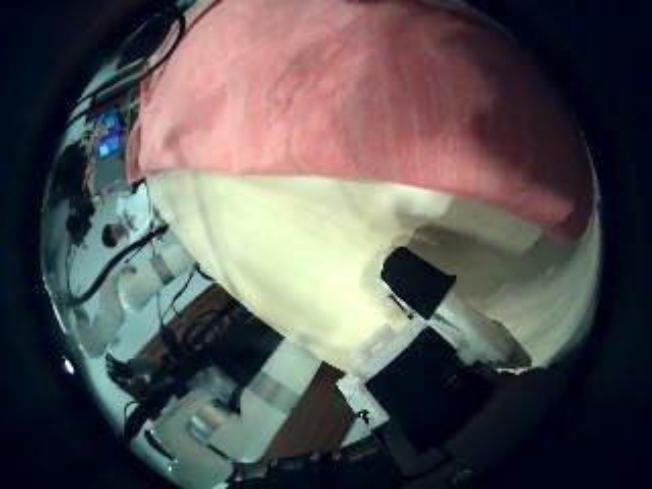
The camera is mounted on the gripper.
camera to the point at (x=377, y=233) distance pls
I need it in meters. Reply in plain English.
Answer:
The point at (x=377, y=233) appears at a camera distance of 0.071 m.
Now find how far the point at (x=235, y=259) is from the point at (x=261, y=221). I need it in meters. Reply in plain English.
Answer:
The actual distance between the point at (x=261, y=221) and the point at (x=235, y=259) is close to 0.095 m.
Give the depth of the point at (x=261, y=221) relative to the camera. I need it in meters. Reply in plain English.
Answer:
The camera is separated from the point at (x=261, y=221) by 0.107 m.
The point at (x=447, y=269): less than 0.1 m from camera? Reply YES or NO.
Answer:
YES
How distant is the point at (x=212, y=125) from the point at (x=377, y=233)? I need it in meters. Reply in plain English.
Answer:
As the crow flies, the point at (x=377, y=233) to the point at (x=212, y=125) is 0.136 m.
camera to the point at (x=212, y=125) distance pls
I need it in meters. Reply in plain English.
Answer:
The point at (x=212, y=125) is at a depth of 0.081 m.
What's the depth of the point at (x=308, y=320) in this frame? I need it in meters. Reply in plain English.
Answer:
Relative to the camera, the point at (x=308, y=320) sits at a depth of 0.159 m.
